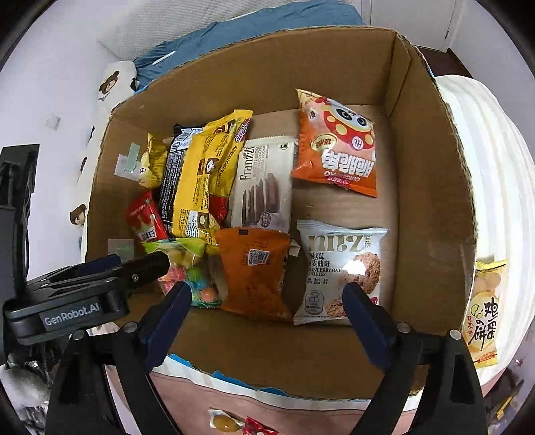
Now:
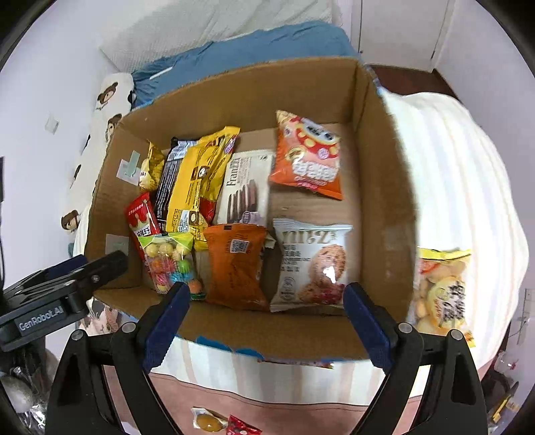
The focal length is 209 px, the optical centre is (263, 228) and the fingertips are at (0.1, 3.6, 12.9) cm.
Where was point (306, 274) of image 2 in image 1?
[336, 287]
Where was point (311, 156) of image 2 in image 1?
[343, 146]
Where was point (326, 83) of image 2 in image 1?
[356, 57]
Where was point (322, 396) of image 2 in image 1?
[342, 403]
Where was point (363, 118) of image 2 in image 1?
[401, 100]
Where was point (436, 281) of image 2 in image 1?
[472, 296]
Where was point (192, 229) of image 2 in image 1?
[202, 233]
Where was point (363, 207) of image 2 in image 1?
[400, 206]
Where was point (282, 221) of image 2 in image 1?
[307, 223]
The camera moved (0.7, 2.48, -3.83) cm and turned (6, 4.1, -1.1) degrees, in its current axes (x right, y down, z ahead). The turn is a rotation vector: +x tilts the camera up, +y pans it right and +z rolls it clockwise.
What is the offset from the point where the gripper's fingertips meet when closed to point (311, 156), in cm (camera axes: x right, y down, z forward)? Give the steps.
Match in image 1: (343, 146)
Lens distortion: too large to triangulate
Depth by eye ≈ 21.1 cm
Right of the camera ≈ 5.1 cm
Down from the camera ≈ -7.8 cm
Offset = (right, down, depth) - fingertips = (5.1, -7.8, 21.1) - (0.1, 3.6, 12.9) = (5.0, -11.4, 8.2) cm
Would the fingertips close on that exact spot? no
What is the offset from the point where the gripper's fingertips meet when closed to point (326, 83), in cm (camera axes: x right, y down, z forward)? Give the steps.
Match in image 1: (356, 57)
Lens distortion: too large to triangulate
Depth by eye ≈ 18.6 cm
Right of the camera ≈ 7.1 cm
Down from the camera ≈ -16.4 cm
Offset = (right, down, depth) - fingertips = (7.1, -16.4, 18.6) - (0.1, 3.6, 12.9) = (7.0, -20.0, 5.7) cm
Would the fingertips close on that exact spot? no
